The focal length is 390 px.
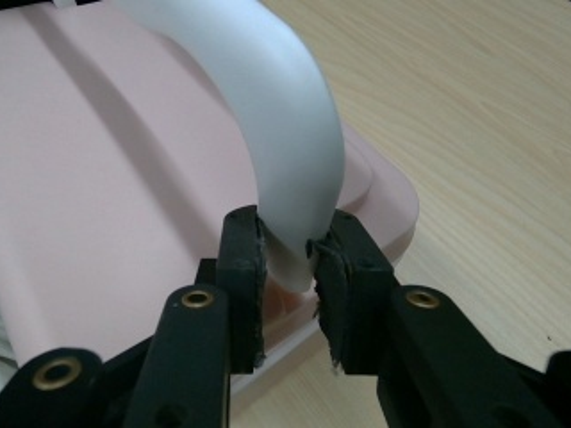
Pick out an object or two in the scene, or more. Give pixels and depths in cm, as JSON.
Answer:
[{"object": "handle", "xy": [297, 168], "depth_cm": 8.1}]

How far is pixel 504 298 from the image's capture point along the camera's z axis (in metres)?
0.29

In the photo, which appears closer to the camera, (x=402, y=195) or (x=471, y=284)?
(x=402, y=195)

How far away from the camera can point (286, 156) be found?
8.0 cm

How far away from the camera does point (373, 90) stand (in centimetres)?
38.7

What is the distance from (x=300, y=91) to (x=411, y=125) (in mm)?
317

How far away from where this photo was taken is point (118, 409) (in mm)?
60

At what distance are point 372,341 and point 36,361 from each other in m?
0.06

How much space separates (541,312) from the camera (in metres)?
0.29

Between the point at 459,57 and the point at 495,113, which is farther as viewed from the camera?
the point at 459,57

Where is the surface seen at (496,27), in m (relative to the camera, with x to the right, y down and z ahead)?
(0.218, -0.194, 0.418)

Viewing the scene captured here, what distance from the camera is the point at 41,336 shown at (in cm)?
11.1

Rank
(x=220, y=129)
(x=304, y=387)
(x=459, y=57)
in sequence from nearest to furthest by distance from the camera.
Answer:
(x=220, y=129), (x=304, y=387), (x=459, y=57)

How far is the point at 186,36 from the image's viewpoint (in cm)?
7.7

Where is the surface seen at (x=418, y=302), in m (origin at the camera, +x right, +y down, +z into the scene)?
(0.024, 0.016, 0.073)

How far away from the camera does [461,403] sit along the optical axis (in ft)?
0.17

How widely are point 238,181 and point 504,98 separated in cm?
31.8

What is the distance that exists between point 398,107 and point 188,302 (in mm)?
351
